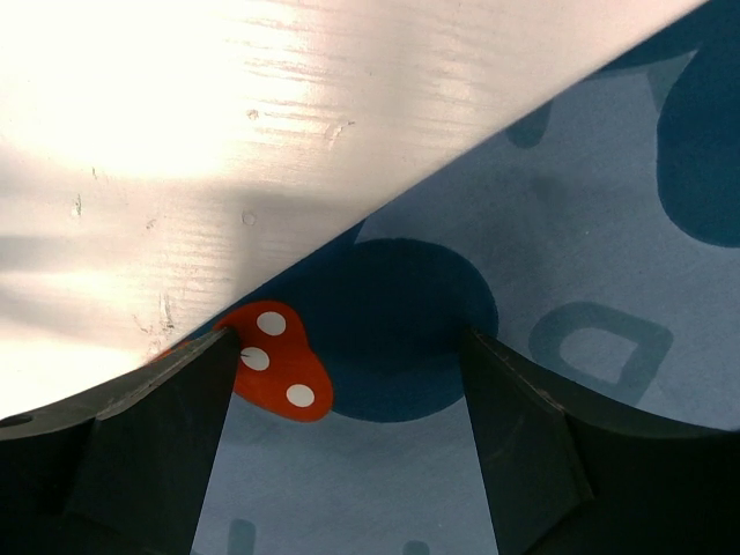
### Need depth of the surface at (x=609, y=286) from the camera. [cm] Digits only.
14.0

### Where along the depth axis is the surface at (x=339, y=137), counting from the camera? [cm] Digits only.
12.3

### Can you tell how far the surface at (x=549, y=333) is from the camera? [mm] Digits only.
147

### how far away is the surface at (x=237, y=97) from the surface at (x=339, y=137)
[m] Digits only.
0.029

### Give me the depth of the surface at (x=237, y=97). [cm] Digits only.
11.9

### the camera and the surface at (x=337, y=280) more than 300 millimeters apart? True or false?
false

